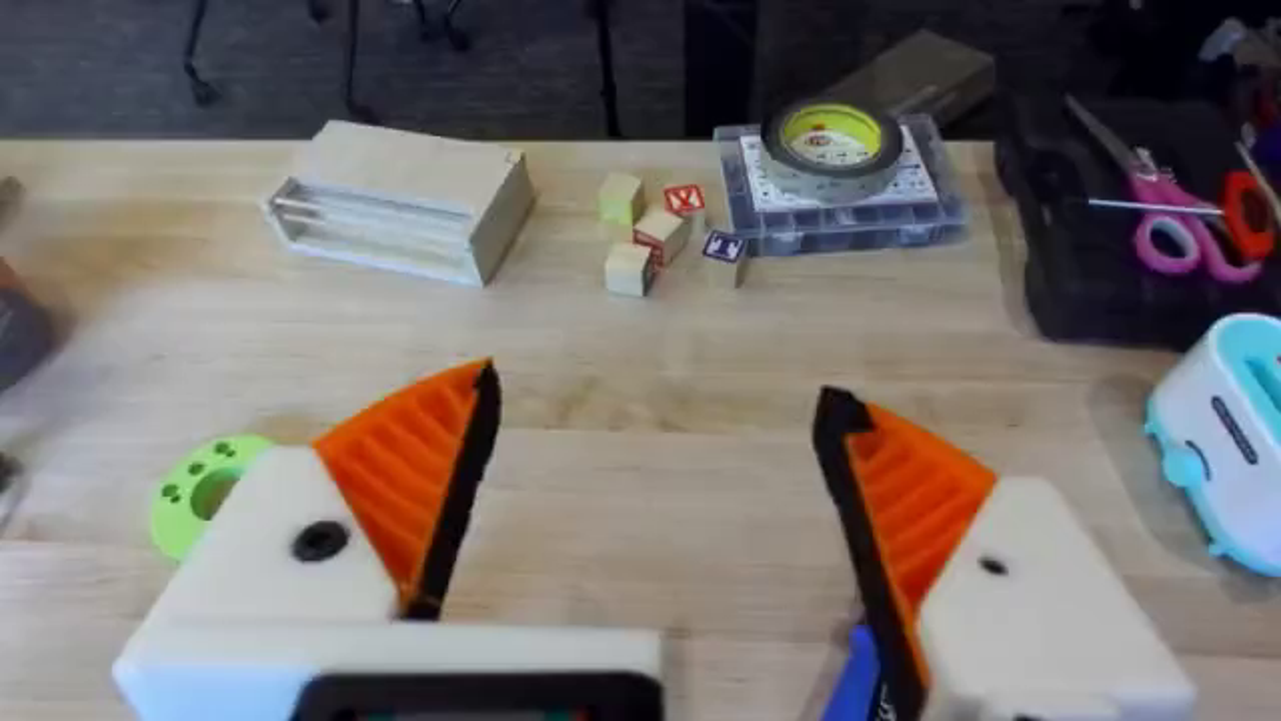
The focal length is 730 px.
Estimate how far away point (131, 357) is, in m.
0.558
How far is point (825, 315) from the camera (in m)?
0.560
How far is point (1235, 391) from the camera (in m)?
0.405
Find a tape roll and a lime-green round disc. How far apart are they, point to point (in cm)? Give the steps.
Tape roll: at (829, 139), depth: about 62.6 cm
Lime-green round disc: at (193, 489), depth: about 46.9 cm
Gap in the image plane: about 52.1 cm
Depth gap = 62.6 - 46.9 = 15.7 cm
Total distance = sqrt(gap in the image plane^2 + depth gap^2) = sqrt(52.1^2 + 15.7^2) = 54.4 cm
